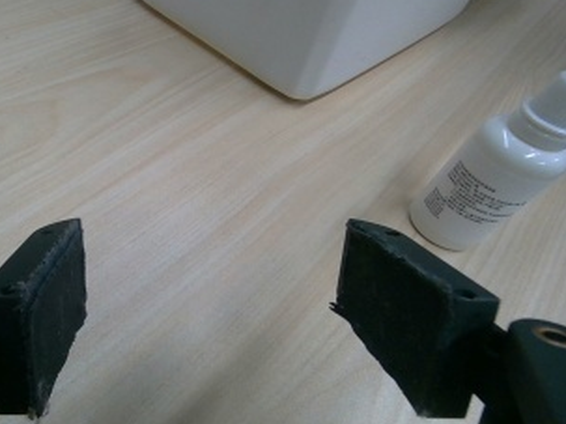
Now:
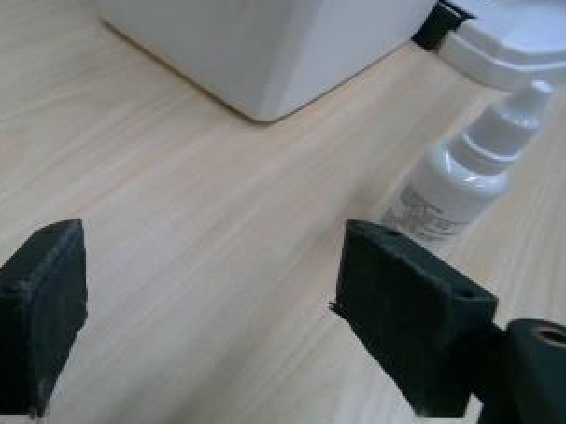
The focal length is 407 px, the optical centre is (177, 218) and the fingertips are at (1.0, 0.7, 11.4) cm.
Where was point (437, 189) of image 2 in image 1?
[492, 166]
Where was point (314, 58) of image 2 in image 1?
[357, 34]
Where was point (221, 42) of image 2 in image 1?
[259, 15]
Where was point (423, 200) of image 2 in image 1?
[474, 179]
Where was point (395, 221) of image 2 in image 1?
[441, 201]
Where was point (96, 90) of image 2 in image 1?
[128, 65]
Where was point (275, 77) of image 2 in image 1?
[315, 52]
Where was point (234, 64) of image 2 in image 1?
[272, 39]
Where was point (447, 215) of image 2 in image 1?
[501, 195]
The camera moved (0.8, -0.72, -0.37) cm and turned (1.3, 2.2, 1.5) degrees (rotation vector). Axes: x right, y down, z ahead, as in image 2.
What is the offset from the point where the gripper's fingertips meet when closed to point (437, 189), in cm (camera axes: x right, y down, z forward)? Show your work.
Same point in image 1: (492, 166)
Lens distortion: small
With the camera's turn undone = (492, 166) rotated by (-1.3, -2.2, -1.5) degrees = (466, 169)
Disparity in x = 466 - 437 = 29 px
Pixels from centre = 466 - 177 = 289 px
Depth = (focal length * move right - pixels from centre * move ahead) / disparity = (407 * 0.8 - 289 * (-0.37)) / 29 = (325.6 - (-106.93)) / 29 = 432.53 / 29 = 14.9 cm
Right of the camera = (x - centre x) * depth / focal length = (437 - 177) * 14.9 / 407 = 9.5 cm
Down from the camera = (y - centre y) * depth / focal length = (189 - 218) * 14.9 / 407 = -1.1 cm
Offset = (right, down, depth) - fingertips = (9.5, -1.1, 14.9) - (1.0, 0.7, 11.4) = (8.5, -1.8, 3.5) cm
Would the fingertips close on that exact spot? no
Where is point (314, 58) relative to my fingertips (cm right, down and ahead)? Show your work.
Same point in image 1: (357, 34)
Lens distortion: small
With the camera's turn undone = (357, 34) rotated by (-1.3, -2.2, -1.5) degrees = (332, 43)
Disparity in x = 332 - 314 = 18 px
Pixels from centre = 332 - 177 = 155 px
Depth = (focal length * move right - pixels from centre * move ahead) / disparity = (407 * 0.8 - 155 * (-0.37)) / 18 = (325.6 - (-57.35)) / 18 = 382.95 / 18 = 21.3 cm
Right of the camera = (x - centre x) * depth / focal length = (314 - 177) * 21.3 / 407 = 7.2 cm
Down from the camera = (y - centre y) * depth / focal length = (58 - 218) * 21.3 / 407 = -8.4 cm
Offset = (right, down, depth) - fingertips = (7.2, -8.4, 21.3) - (1.0, 0.7, 11.4) = (6.2, -9.1, 9.9) cm
Would the fingertips close on that exact spot? no
